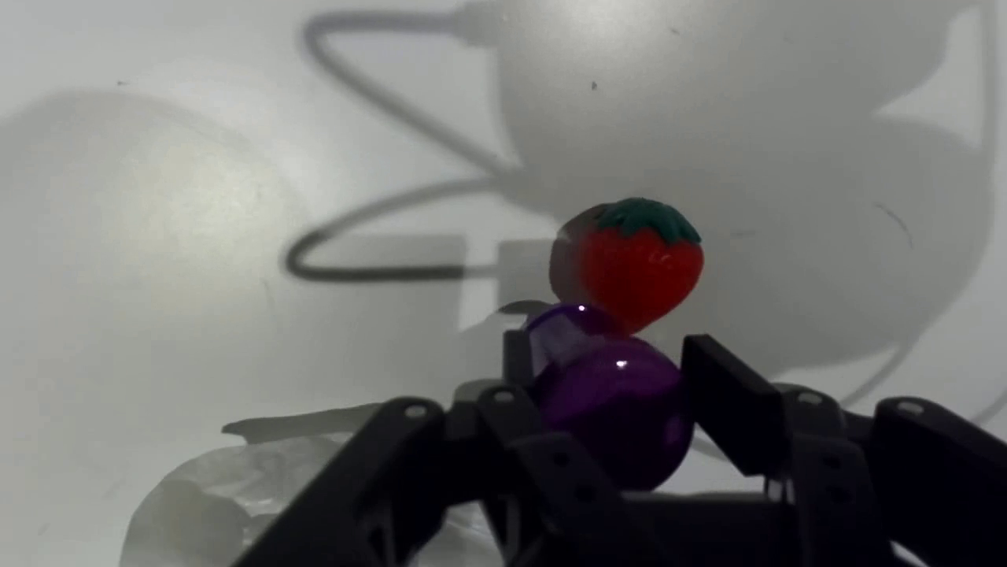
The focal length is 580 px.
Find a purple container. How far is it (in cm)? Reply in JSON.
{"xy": [610, 384], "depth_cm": 14.2}
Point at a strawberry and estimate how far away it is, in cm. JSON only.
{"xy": [641, 253], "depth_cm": 19.5}
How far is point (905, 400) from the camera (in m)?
0.119
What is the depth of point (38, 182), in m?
0.202
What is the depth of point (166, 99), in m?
0.200
